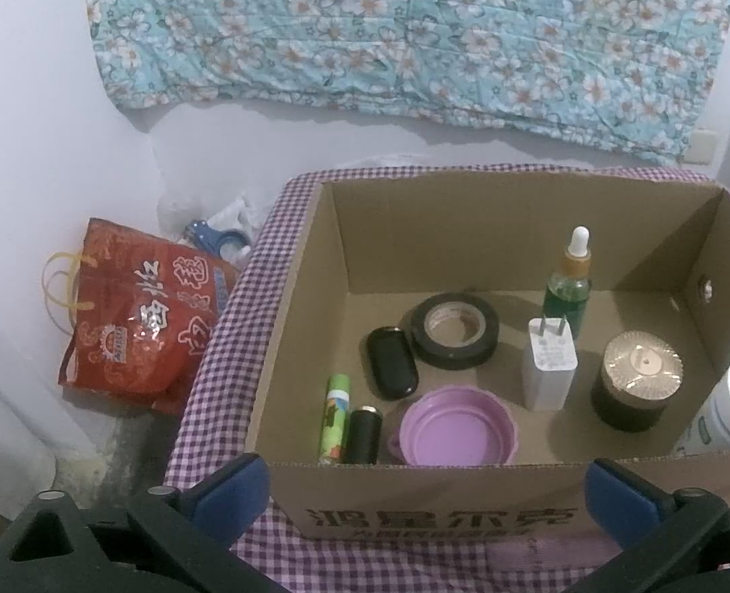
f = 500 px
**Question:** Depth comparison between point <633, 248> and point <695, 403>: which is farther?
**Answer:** point <633, 248>

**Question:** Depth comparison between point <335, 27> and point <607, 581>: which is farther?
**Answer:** point <335, 27>

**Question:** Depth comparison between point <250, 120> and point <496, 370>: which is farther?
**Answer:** point <250, 120>

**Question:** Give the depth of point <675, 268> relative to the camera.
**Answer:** about 35.3 cm

